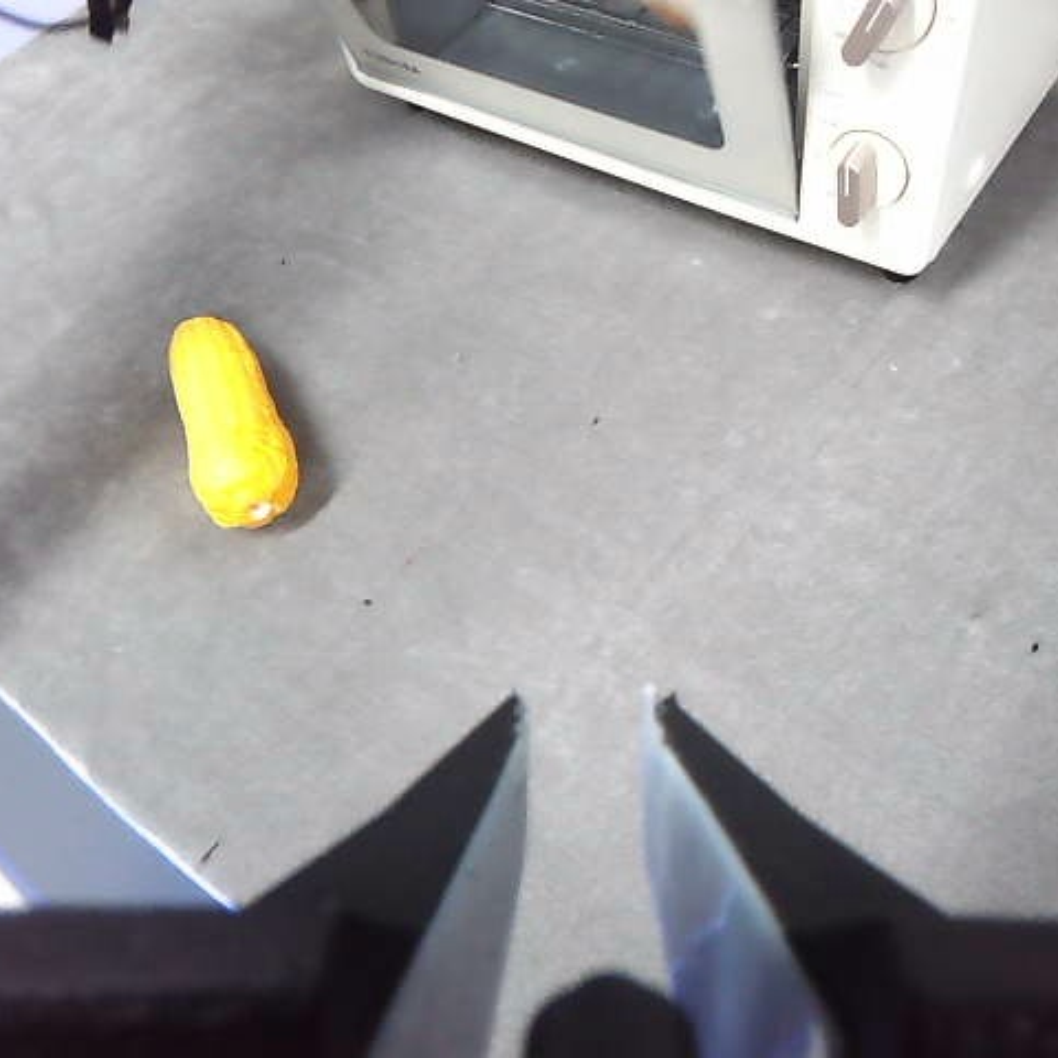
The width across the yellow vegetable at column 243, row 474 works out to 4.0 cm.
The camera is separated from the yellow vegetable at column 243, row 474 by 43.2 cm.
